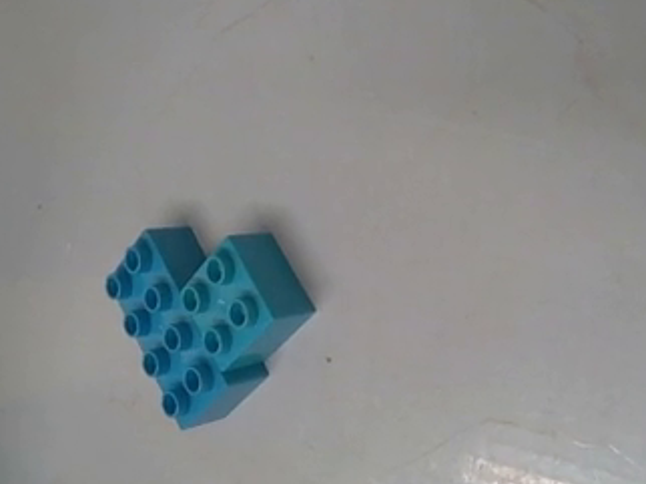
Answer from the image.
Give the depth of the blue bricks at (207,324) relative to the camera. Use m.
Approximately 0.253 m.
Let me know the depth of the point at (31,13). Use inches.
Approximately 13.8 in.
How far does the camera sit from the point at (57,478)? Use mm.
Approximately 366 mm.
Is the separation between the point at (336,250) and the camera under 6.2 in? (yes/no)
No.
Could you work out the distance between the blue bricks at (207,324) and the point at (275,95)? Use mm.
Approximately 76 mm.
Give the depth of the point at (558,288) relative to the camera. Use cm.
Approximately 19.3 cm.
